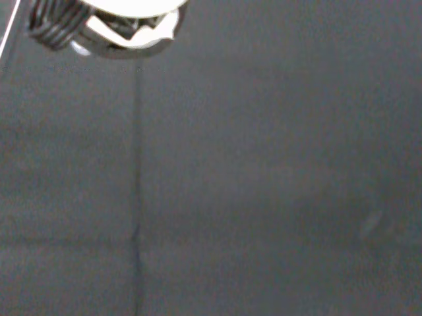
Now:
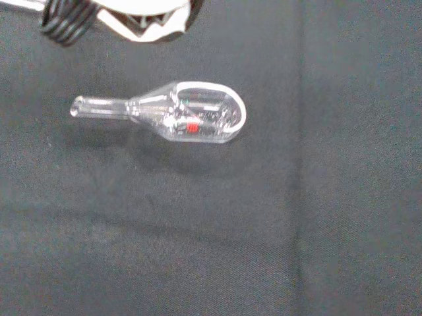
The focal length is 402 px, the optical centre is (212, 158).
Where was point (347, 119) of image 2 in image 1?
[176, 132]
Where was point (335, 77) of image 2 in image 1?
[167, 98]
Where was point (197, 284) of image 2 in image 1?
[54, 278]
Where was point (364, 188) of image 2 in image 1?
[188, 186]
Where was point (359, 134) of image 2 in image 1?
[186, 144]
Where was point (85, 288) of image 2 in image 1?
out of view
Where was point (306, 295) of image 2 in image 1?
[142, 273]
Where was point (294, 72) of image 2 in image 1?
[133, 96]
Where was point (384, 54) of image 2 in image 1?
[207, 76]
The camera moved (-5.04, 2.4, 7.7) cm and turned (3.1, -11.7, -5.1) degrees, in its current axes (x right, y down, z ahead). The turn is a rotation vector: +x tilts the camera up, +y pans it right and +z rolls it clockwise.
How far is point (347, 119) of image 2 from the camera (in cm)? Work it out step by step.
Same point in image 1: (176, 132)
Lens distortion: small
Corrected for the turn = (176, 132) rotated by (-3.1, 11.7, 5.1) degrees = (260, 154)
Parallax in x = 260 - 347 = -87 px
Pixels from centre = 260 - 212 = 48 px
Depth = (focal length * move right - pixels from centre * move ahead) / parallax = (402 * (-5.04) - 48 * 7.7) / (-87) = (-2026.08 - 369.6) / (-87) = -2395.68 / (-87) = 27.5 cm
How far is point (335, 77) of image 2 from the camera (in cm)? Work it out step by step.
Same point in image 1: (167, 98)
Lens distortion: small
Corrected for the turn = (167, 98) rotated by (-3.1, 11.7, 5.1) degrees = (254, 120)
Parallax in x = 254 - 335 = -81 px
Pixels from centre = 254 - 212 = 42 px
Depth = (focal length * move right - pixels from centre * move ahead) / parallax = (402 * (-5.04) - 42 * 7.7) / (-81) = (-2026.08 - 323.4) / (-81) = -2349.48 / (-81) = 29.0 cm
